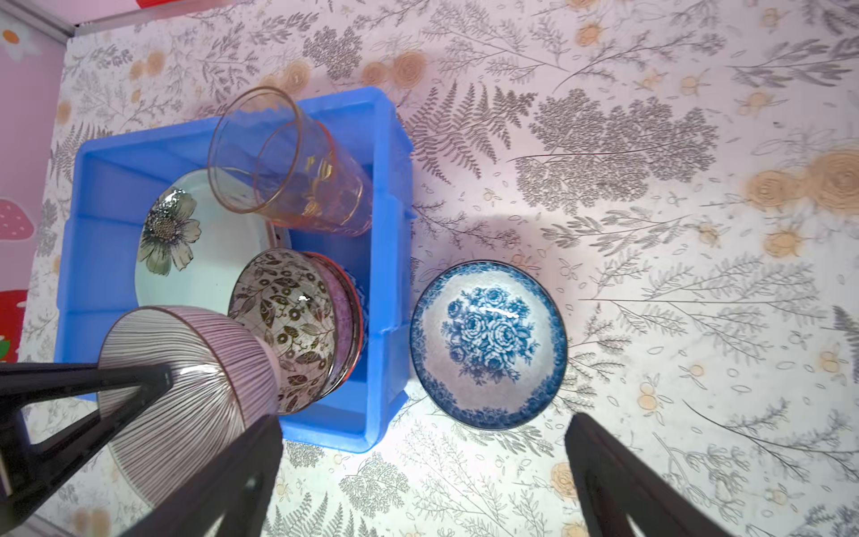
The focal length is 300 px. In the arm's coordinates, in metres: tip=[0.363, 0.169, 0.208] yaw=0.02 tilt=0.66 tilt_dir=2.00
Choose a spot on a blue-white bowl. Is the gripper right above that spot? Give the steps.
Blue-white bowl: pixel (487, 325)
Where the gripper would land: (482, 350)
Offset right in the picture: about 0.006 m
Offset up in the picture: about 0.020 m
Picture right, in the arm's axes = (cos(yaw), sin(yaw)) = (cos(0.02), sin(0.02)) = (1.000, 0.020)
Picture up, in the arm's axes = (-sin(yaw), cos(yaw)) = (-0.020, 1.000)
Move = offset right * picture right + offset up * picture up = 0.006 * (1.000, 0.020) + 0.020 * (-0.020, 1.000) = (0.006, 0.020) m
New position = tip + move = (0.363, 0.169) + (0.006, 0.020) = (0.369, 0.189) m
Distance to move = sqrt(0.006^2 + 0.020^2) = 0.021 m
Lined up (within 0.02 m)? 0.021 >= 0.02, so no
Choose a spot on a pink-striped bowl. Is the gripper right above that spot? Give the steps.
Pink-striped bowl: pixel (225, 359)
Where the gripper would land: (482, 350)
Offset right in the picture: about -0.120 m
Offset up in the picture: about 0.010 m, ignoring height (the point only appears below the landing spot because of the viewpoint)
Picture right, in the arm's axes = (cos(yaw), sin(yaw)) = (cos(0.02), sin(0.02)) = (1.000, 0.020)
Picture up, in the arm's axes = (-sin(yaw), cos(yaw)) = (-0.020, 1.000)
Move = offset right * picture right + offset up * picture up = -0.120 * (1.000, 0.020) + 0.010 * (-0.020, 1.000) = (-0.120, 0.008) m
New position = tip + move = (0.363, 0.169) + (-0.120, 0.008) = (0.243, 0.177) m
Distance to move = sqrt((-0.120)^2 + 0.008^2) = 0.120 m
Lined up (within 0.02 m)? 0.120 >= 0.02, so no
